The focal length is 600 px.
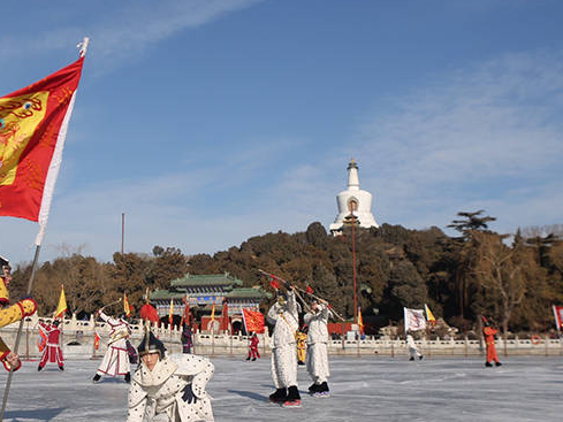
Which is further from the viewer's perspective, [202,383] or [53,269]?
[53,269]

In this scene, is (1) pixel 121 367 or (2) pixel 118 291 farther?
(2) pixel 118 291

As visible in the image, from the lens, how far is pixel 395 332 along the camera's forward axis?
55.7 m

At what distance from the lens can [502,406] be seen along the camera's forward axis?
36.1 feet

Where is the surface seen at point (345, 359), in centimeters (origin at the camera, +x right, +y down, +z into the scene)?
(379, 896, 3675)

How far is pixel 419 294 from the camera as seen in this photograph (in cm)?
5745

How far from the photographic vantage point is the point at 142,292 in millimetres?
60553

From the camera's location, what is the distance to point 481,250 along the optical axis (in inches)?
2079

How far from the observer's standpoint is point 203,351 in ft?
136

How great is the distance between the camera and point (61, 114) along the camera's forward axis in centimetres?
720

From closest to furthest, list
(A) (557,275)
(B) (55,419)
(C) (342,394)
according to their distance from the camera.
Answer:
(B) (55,419) < (C) (342,394) < (A) (557,275)

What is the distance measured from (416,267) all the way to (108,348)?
169ft

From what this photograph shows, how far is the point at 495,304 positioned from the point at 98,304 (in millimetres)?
35197

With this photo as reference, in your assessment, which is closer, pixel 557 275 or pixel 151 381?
pixel 151 381

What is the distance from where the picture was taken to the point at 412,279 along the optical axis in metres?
57.9

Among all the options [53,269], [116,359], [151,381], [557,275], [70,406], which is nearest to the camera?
[151,381]

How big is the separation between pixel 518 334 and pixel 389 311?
13170 millimetres

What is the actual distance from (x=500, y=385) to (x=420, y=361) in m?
17.9

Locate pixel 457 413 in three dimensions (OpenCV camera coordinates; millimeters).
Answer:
(2774, 3239, 9924)

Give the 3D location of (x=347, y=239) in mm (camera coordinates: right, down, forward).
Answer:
(7715, 3533, 73864)

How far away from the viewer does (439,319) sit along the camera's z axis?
195ft

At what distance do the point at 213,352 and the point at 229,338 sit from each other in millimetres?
1539

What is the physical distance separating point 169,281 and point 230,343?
82.6 feet
